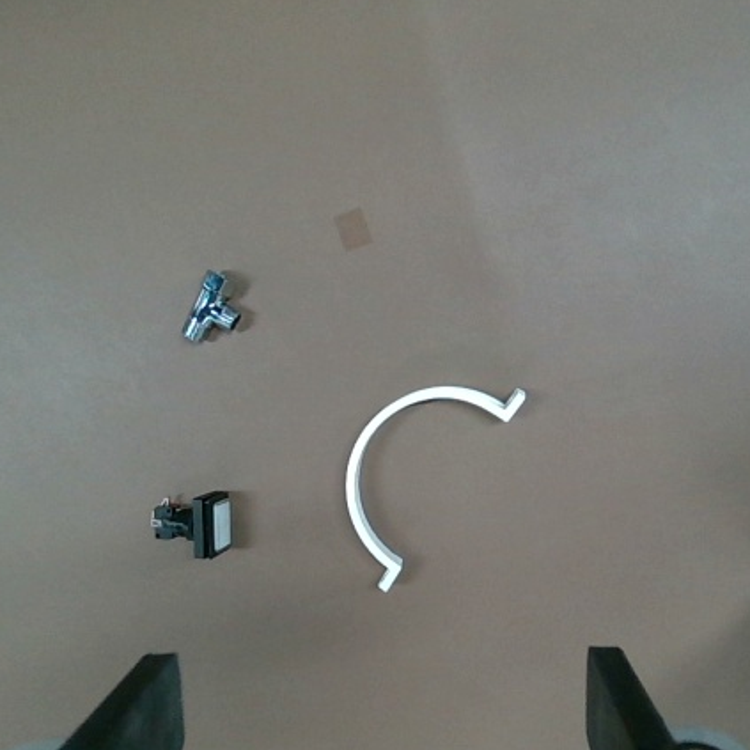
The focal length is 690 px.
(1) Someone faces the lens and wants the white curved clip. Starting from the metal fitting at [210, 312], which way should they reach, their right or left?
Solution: Left
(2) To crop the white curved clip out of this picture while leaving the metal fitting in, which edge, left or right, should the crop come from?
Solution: Right
